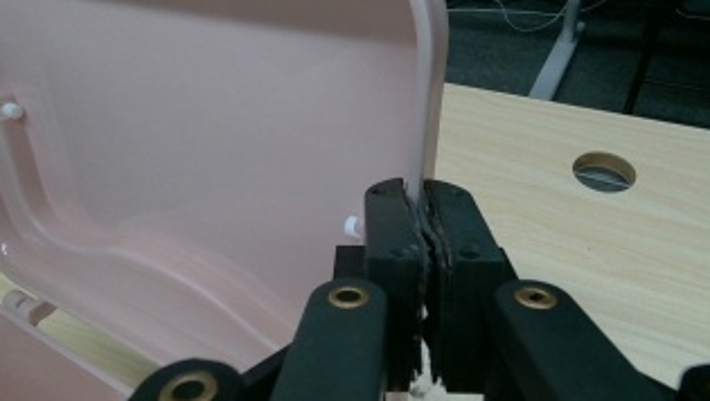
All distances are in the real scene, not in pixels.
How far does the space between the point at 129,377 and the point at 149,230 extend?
178 millimetres

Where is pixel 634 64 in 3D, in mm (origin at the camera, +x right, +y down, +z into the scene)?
(906, -442, 1538)

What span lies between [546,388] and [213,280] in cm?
16.1

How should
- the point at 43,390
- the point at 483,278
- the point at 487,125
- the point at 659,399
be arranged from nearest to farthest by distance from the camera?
1. the point at 659,399
2. the point at 483,278
3. the point at 43,390
4. the point at 487,125

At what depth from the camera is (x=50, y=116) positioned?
20.6cm

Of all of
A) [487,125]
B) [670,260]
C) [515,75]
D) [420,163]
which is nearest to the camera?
[420,163]

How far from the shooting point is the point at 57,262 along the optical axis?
0.229 metres

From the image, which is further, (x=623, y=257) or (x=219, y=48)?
(x=623, y=257)

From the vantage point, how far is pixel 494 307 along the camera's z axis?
6.9 centimetres

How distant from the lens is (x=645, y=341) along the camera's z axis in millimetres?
302

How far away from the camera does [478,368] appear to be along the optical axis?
0.077m

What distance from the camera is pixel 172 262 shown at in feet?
0.666

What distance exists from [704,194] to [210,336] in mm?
380

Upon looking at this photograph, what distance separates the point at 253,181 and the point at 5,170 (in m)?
0.129

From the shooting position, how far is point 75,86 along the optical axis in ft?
0.640

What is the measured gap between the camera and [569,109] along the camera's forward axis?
0.466 metres

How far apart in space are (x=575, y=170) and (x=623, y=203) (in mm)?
53

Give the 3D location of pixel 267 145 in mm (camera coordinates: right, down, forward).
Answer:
(-27, -17, 155)

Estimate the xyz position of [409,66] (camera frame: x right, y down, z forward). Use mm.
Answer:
(12, -29, 106)

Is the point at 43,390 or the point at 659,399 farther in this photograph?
the point at 43,390

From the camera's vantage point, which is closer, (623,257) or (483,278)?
(483,278)

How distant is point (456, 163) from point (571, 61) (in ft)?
4.567

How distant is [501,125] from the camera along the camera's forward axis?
46.2 centimetres
